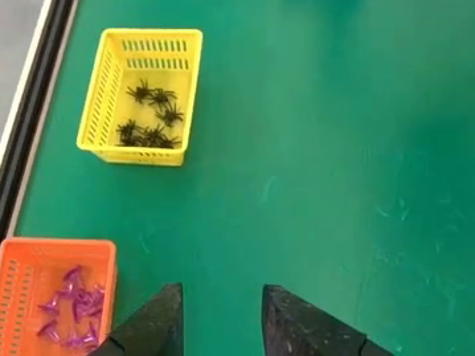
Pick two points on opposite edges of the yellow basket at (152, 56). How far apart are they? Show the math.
True size ≈ 15.3 cm
Edges: (129, 163), (148, 30)
Size in the image = sqrt((148 - 129)^2 + (163 - 30)^2) = 134 px
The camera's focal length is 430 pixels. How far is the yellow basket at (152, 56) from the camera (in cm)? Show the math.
Distance = focal length * true size / size in the image = 430 * 15.3 / 134 = 49.1 cm
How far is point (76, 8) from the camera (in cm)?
57.3
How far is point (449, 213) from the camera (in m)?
0.423
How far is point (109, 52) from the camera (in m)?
0.488
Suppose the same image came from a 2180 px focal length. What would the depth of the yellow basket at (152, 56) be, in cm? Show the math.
Distance = focal length * true size / size in the image = 2180 * 15.3 / 134 = 248.9 cm
